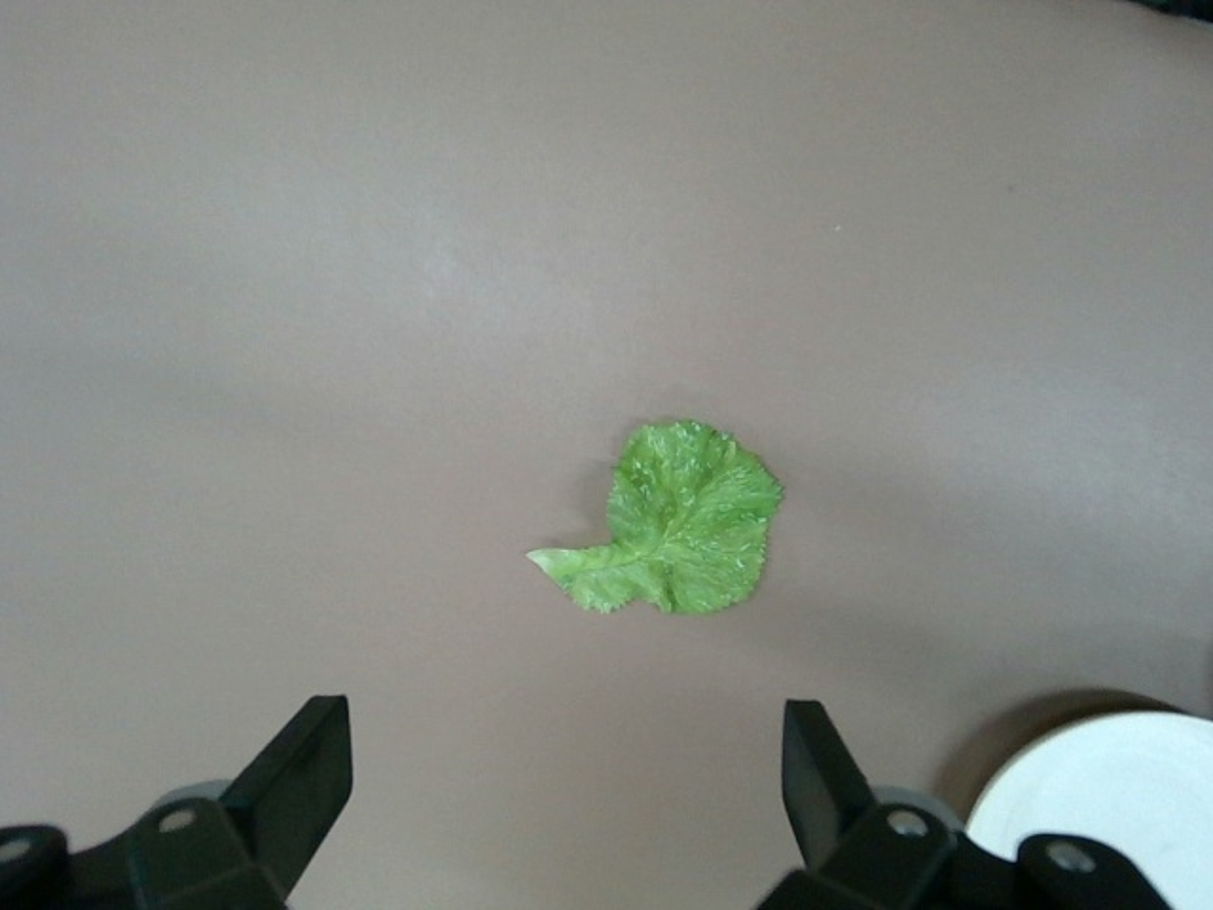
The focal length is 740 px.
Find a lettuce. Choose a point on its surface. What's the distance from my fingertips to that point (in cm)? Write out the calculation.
Where the fingertips would meet: pixel (566, 740), depth ≈ 16.4 cm
Lettuce: pixel (673, 522), depth ≈ 48.8 cm
Forward = object depth - fingertip depth = 48.8 - 16.4 = 32.4 cm
Right of the fingertips ≈ 5.1 cm
Down from the fingertips ≈ -2.3 cm
Distance = √(forward² + right² + down²) = √(32.4² + 5.1² + (-2.3)²) = 32.9 cm
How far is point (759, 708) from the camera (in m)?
0.51
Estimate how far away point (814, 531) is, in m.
0.49
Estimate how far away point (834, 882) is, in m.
0.09
